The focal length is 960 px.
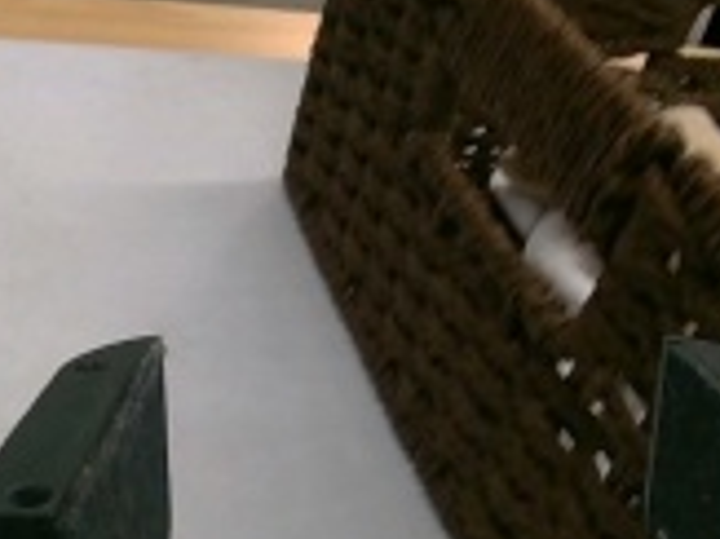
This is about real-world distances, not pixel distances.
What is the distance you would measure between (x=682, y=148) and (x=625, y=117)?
14 millimetres

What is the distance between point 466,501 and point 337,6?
0.527ft

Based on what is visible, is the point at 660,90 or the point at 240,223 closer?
the point at 240,223

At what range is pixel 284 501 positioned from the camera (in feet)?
0.831

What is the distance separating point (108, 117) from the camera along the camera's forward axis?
14.73 inches

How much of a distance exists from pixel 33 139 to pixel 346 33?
0.127 m

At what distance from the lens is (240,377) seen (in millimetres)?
285

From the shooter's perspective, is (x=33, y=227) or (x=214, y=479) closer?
(x=214, y=479)

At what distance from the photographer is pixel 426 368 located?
262mm

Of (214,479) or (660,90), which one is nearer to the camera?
(214,479)

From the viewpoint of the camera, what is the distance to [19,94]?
37.2cm

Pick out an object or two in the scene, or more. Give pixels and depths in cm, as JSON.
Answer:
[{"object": "basket wall", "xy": [479, 333], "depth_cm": 23.8}]

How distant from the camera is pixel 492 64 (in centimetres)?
23.4

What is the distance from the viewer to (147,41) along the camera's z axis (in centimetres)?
47.3

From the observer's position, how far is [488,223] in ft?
0.778

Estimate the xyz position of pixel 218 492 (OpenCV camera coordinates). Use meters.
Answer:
(-0.038, 0.059, 0.250)

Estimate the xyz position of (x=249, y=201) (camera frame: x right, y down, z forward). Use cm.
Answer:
(-4.1, -2.5, 35.4)
